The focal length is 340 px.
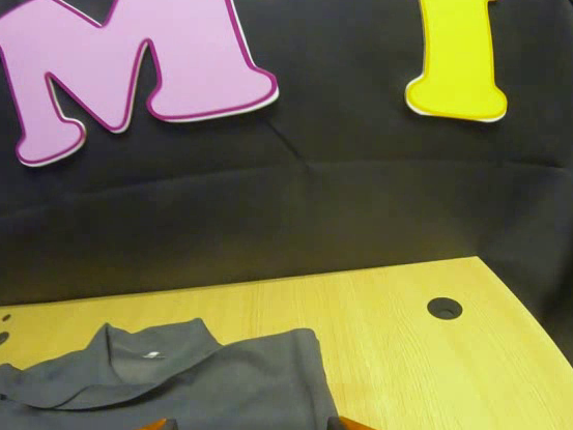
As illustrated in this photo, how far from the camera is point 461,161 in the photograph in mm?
436

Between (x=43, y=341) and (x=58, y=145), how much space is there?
409mm

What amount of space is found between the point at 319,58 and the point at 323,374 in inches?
16.33

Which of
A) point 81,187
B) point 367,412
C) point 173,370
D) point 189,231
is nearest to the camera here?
point 367,412

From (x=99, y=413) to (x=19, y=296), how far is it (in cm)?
43.2

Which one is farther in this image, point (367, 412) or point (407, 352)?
point (407, 352)

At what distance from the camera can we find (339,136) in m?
0.409

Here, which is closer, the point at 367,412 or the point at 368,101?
the point at 367,412

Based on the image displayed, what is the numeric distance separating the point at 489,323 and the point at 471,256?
203 millimetres

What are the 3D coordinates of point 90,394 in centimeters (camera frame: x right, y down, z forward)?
(-25.7, 25.8, 32.3)

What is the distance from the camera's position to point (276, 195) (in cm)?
45.5

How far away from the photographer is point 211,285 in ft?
1.850

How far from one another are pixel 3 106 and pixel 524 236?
2.788 ft

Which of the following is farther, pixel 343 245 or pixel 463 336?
pixel 343 245

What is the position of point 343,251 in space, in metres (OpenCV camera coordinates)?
(0.093, 0.064, 0.532)

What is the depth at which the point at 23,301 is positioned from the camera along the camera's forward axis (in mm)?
543

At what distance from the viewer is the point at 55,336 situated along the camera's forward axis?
46.6 cm

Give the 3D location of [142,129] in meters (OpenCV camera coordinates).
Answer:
(-0.169, -0.128, 0.373)

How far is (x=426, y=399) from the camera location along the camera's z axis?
288 millimetres

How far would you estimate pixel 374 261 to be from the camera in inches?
21.86

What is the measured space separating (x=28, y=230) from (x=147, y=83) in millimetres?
336

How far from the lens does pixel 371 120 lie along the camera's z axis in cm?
39.9

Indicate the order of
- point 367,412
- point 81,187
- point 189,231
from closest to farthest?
point 367,412
point 81,187
point 189,231
